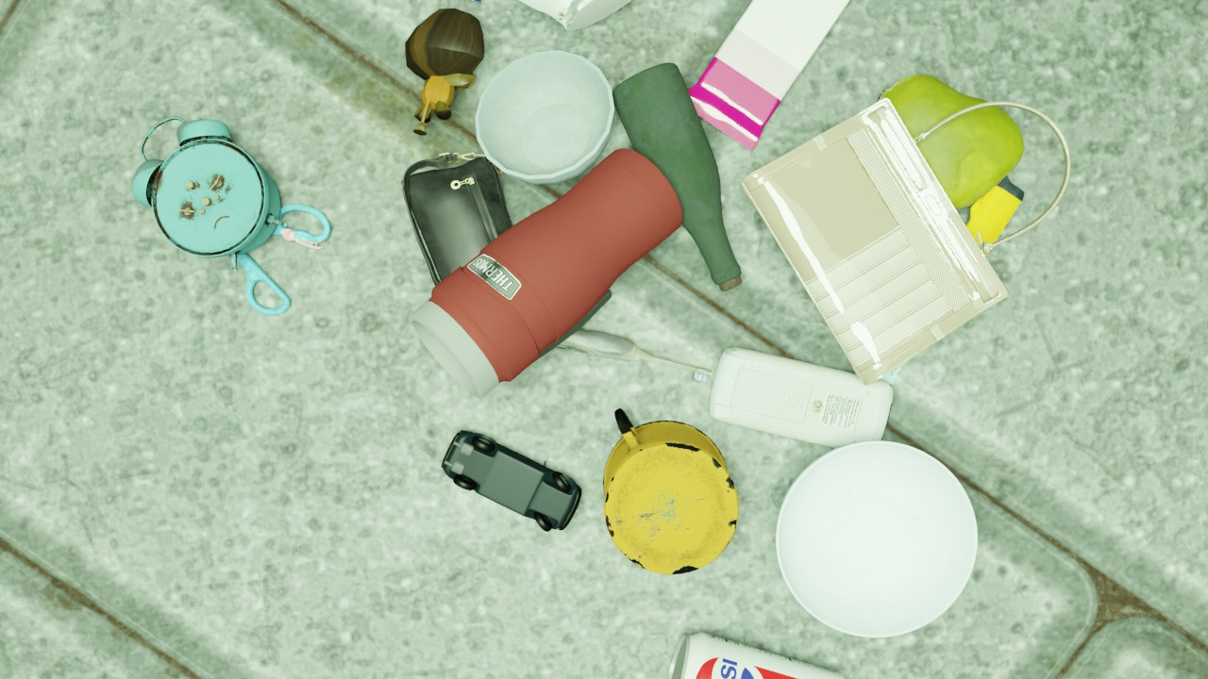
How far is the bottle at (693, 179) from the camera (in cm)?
66.0
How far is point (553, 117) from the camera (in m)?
0.640
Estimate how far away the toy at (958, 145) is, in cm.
65.2
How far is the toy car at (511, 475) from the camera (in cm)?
68.6
